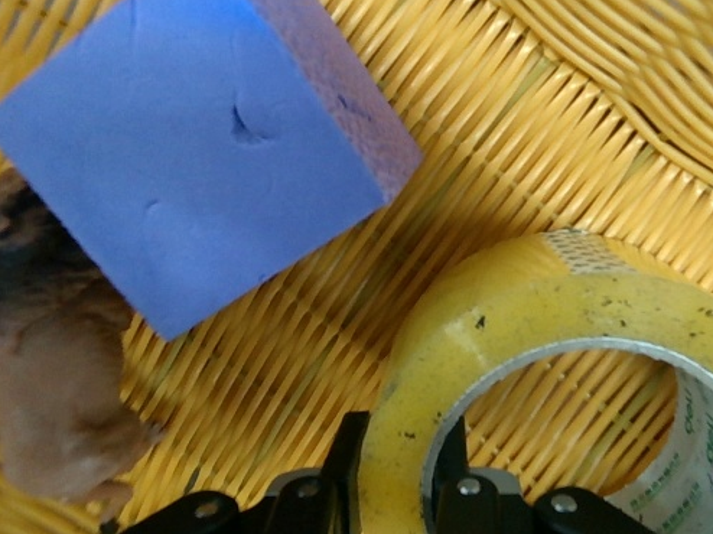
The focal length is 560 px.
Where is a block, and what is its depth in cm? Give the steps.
Position in the image: (208, 134)
Endpoints: (107, 11), (307, 253)
Size in the image = sqrt((307 - 107)^2 + (253 - 11)^2) = 314 px
True size: about 5.7 cm
Depth = focal length * true size / size in the image = 560 * 5.7 / 314 = 10.2 cm
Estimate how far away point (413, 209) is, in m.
0.17
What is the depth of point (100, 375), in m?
0.14
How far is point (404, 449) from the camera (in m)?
0.12
